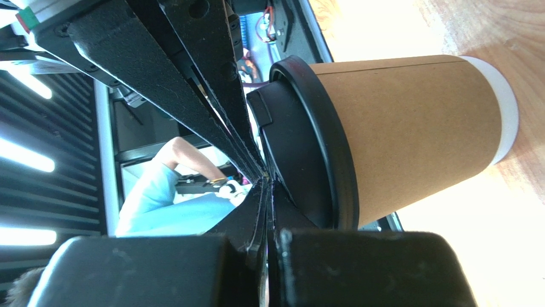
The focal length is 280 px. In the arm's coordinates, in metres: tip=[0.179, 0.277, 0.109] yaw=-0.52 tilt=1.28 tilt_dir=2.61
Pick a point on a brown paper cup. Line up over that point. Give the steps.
Brown paper cup: at (420, 113)
Spot straight below the gripper: (436, 139)
Gap right in the image: about 0.021 m (measured in the arm's xy plane; from this camera angle, the point appears left of the landing spot)
Gap up in the image: about 0.054 m
Image right, in the arm's axes = (cos(yaw), sin(yaw)) = (cos(-0.52), sin(-0.52)) = (0.868, -0.497)
Image up, in the arm's axes = (-sin(yaw), cos(yaw)) = (0.497, 0.868)
Move = gap right * image right + gap up * image up = 0.021 * (0.868, -0.497) + 0.054 * (0.497, 0.868) = (0.045, 0.036) m
Target = tip + move = (0.179, 0.277) + (0.045, 0.036) = (0.224, 0.313) m
Length of the move = sqrt(0.045^2 + 0.036^2) = 0.058 m
Lined up before the move (within 0.02 m)? 0.058 >= 0.02, so no
